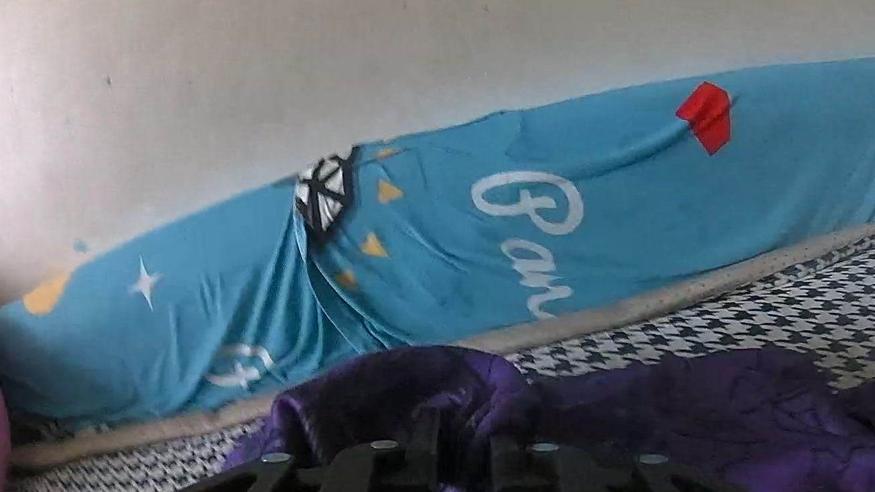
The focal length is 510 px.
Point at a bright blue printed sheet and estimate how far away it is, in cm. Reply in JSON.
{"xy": [591, 175], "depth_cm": 37.9}
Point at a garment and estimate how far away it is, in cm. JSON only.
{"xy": [759, 430], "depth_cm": 21.9}
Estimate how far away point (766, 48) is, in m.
0.411
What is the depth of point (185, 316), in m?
0.419
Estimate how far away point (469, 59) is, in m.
0.427
